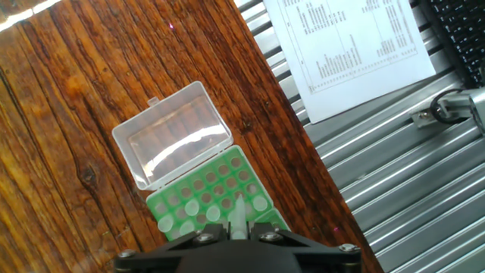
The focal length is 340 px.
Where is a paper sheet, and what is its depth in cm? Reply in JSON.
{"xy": [352, 45], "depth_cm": 52.9}
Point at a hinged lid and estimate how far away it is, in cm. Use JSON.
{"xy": [172, 136], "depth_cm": 51.1}
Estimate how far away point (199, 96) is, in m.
0.450
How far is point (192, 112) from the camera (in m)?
0.511
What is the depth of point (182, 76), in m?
0.513
